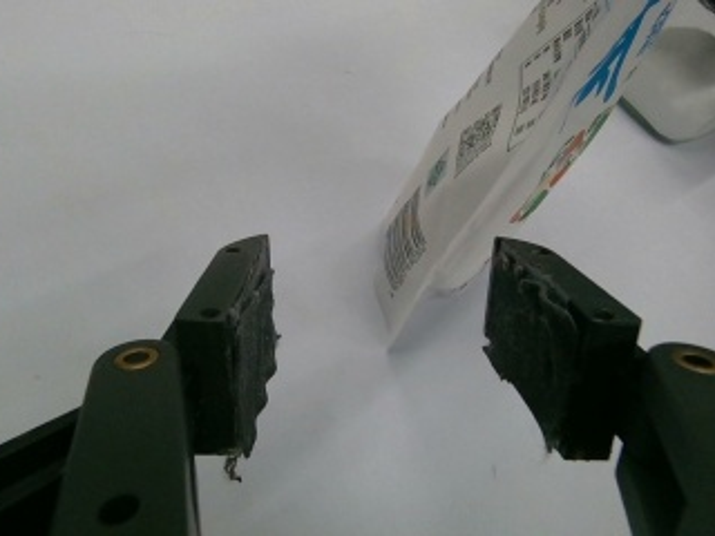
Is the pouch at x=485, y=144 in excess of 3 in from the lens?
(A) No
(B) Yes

B

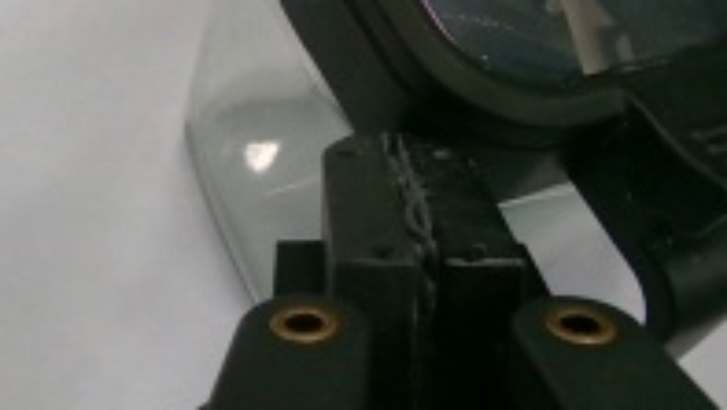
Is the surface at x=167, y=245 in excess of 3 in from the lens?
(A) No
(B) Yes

B

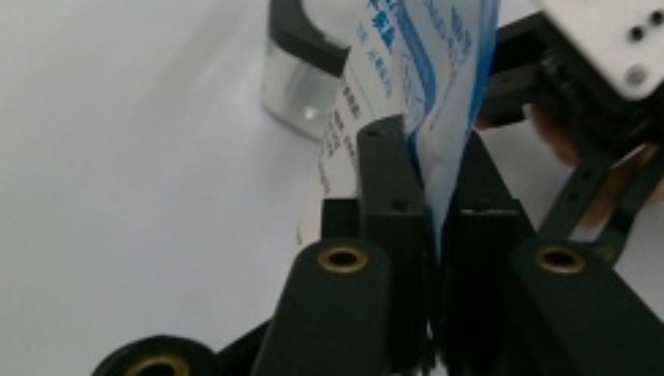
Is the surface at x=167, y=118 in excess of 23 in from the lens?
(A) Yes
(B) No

B

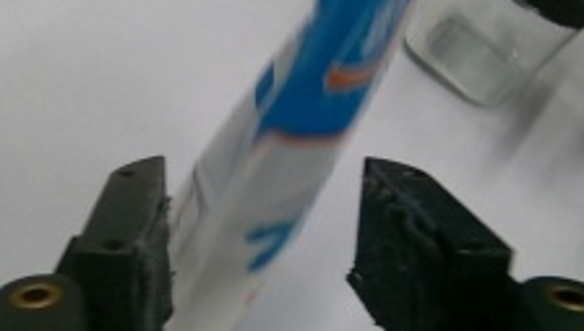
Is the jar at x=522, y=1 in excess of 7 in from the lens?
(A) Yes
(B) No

A

